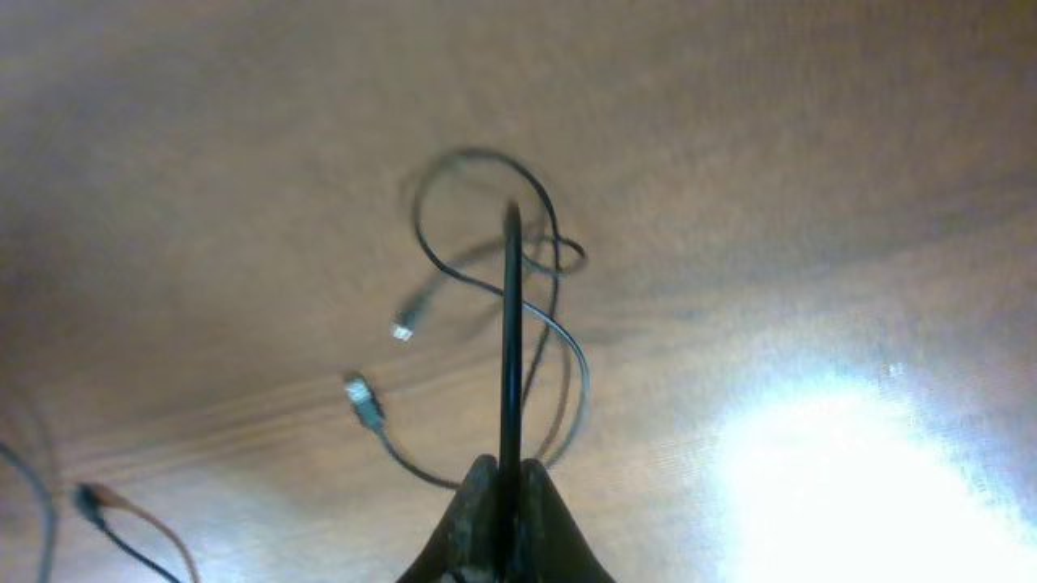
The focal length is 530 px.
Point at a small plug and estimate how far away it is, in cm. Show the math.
Location: (354, 382)
Edge pixels: (349, 372), (378, 429)
Size in pixels = √((378 - 349)² + (429 - 372)²) = 64 px
Real size ≈ 4.1 cm
Distance from the camera = focal length · real size / size in pixels = 530 · 4.1 / 64 = 34.0 cm
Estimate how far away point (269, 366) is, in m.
0.350
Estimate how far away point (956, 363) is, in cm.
29.0
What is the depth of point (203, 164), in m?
0.344
